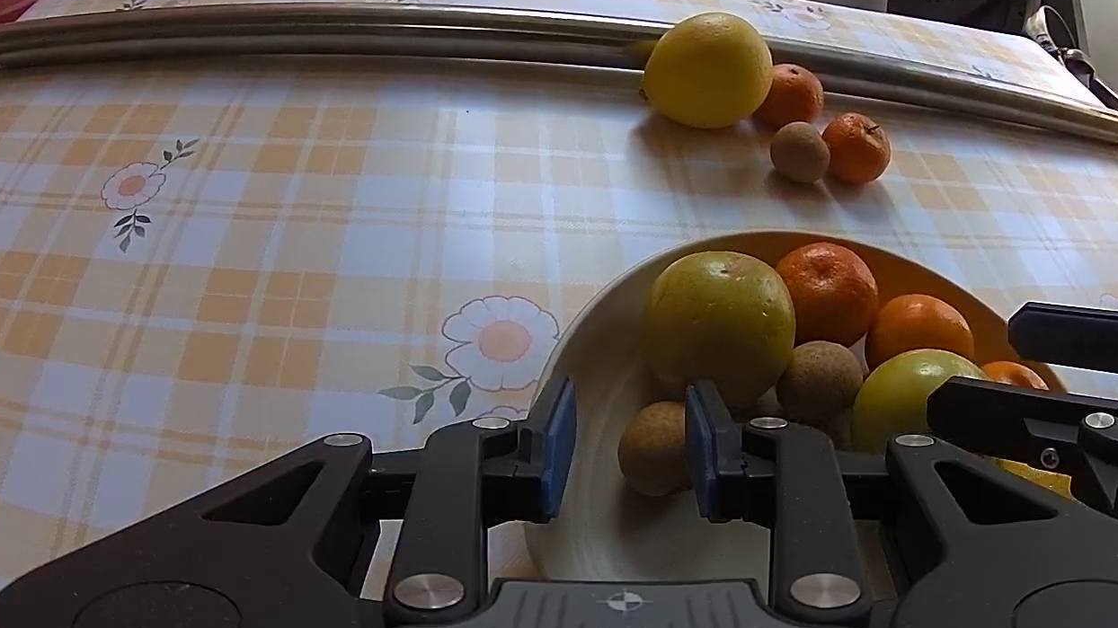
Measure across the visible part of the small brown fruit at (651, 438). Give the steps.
True span ≈ 2.5 cm
Edges: (649, 405), (655, 497)
Apparent span = √((655 − 649)² + (497 − 405)²) = 92 px
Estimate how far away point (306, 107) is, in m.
0.288
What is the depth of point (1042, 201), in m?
0.353
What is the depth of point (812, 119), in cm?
33.7
